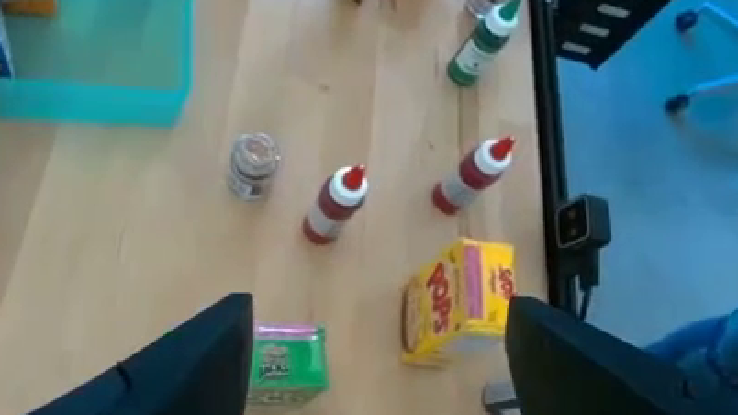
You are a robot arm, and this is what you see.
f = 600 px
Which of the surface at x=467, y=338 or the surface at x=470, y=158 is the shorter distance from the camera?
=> The surface at x=467, y=338.
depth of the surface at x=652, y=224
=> 177.9 cm.
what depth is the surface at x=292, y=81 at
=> 59.0 cm.
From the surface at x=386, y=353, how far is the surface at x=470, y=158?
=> 18.2 cm.
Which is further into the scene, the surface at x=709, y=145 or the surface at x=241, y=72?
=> The surface at x=709, y=145.
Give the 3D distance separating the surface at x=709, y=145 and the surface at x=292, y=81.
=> 181.8 cm.
